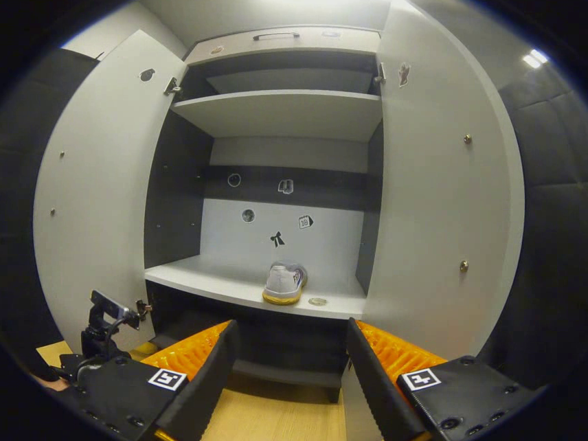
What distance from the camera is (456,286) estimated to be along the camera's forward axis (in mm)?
110

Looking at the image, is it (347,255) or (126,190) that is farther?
(347,255)

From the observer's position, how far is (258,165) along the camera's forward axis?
0.637 meters

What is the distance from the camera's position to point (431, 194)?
16.6 cm

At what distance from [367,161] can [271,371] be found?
0.651 meters

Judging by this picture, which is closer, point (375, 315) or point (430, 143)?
point (430, 143)

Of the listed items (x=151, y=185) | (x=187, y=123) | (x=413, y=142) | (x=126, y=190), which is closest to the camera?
(x=413, y=142)

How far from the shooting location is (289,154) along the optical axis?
0.623m

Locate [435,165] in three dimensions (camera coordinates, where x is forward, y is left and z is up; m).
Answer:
(0.160, -0.124, 0.057)

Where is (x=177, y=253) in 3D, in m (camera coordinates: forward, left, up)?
(0.544, 0.325, -0.102)

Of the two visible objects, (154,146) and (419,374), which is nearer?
(419,374)

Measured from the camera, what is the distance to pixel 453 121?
0.391 ft

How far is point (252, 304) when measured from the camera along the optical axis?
13.86 inches

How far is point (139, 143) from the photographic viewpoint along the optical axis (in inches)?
13.08

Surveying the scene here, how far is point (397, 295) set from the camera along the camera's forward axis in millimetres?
210

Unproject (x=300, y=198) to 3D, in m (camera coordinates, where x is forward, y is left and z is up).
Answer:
(0.620, -0.019, 0.070)

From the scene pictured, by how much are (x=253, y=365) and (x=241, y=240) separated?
406 mm

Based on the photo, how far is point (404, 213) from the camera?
0.229 meters

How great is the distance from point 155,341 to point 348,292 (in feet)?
1.579

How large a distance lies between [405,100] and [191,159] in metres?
0.545

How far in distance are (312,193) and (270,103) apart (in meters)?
0.305

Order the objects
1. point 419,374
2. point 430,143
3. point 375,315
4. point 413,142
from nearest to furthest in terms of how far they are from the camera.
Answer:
point 419,374, point 430,143, point 413,142, point 375,315

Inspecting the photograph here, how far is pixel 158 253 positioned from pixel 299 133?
0.522 m
